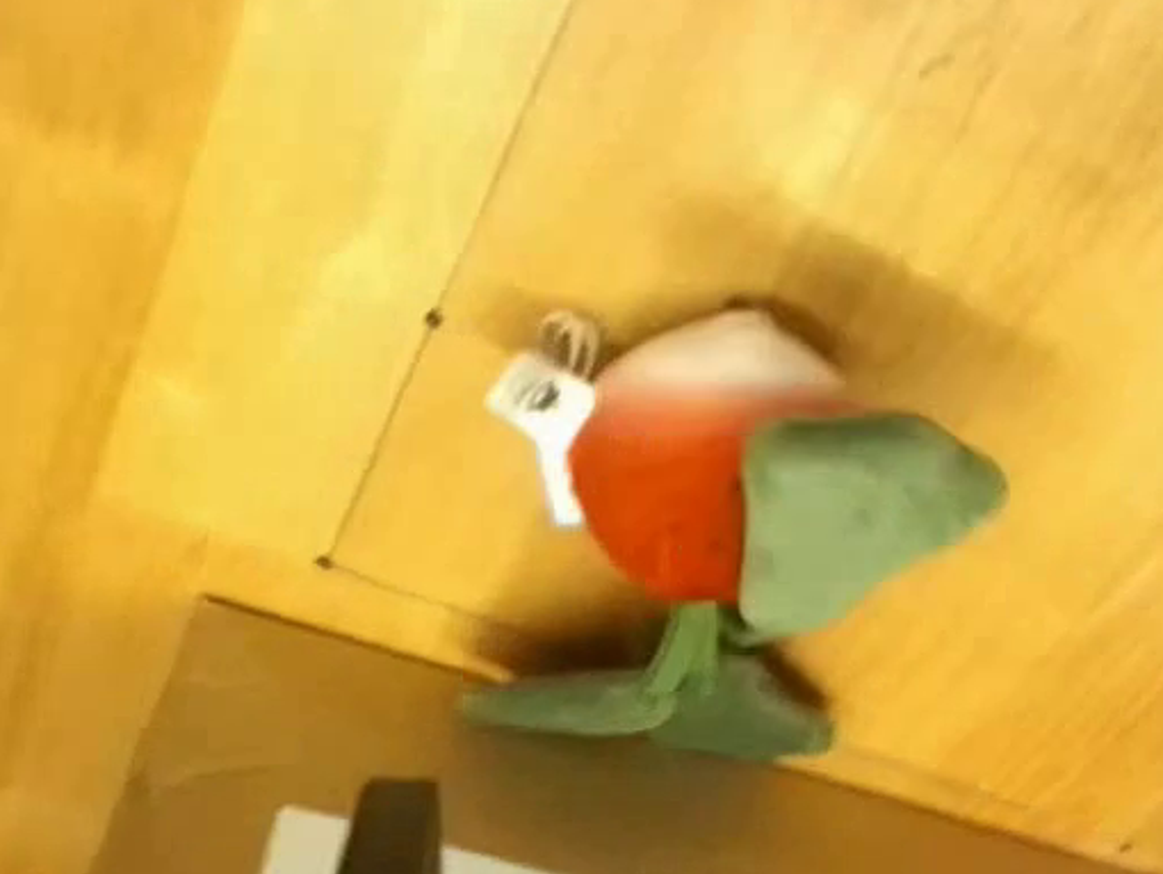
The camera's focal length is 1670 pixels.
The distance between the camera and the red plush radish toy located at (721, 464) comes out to 452mm.
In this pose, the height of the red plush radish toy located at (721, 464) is 72mm.
